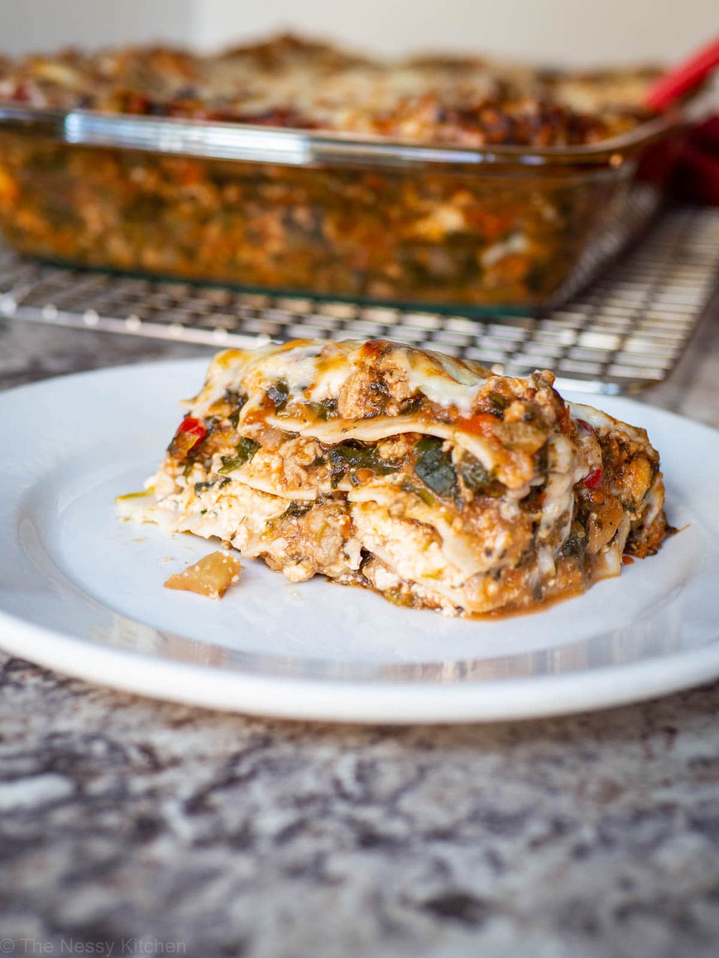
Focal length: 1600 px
Q: Find the depth of the crumb on plate. Answer in m. No need to be exact.
A: Around 0.35 metres.
Q: The slice of lasagna — depth, in m? No need to be exact.
A: It's 0.35 metres away.
Q: What's the distance to pixel (113,584) from the camera position, in m? No need to be exact.
A: Estimated at 0.35 metres.
